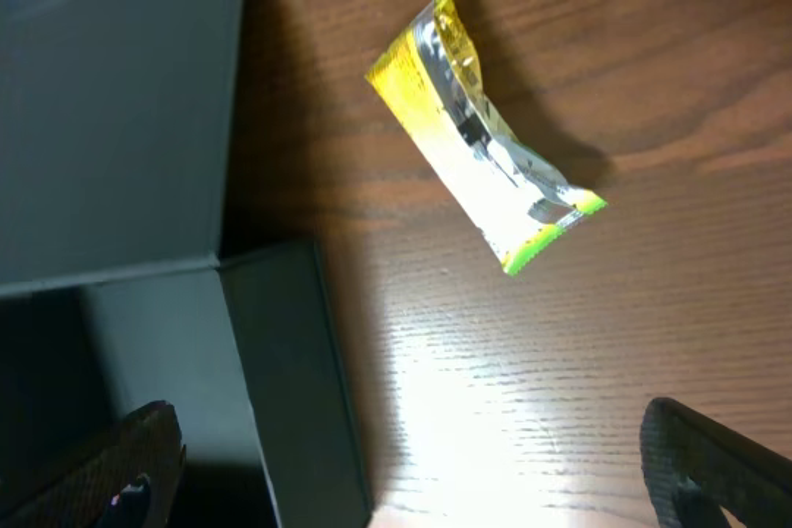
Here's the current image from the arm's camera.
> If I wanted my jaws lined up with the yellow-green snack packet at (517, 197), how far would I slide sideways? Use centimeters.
Right: 4.7 centimetres
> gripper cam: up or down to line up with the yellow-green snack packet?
Up
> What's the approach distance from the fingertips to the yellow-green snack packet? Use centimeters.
About 12.0 centimetres
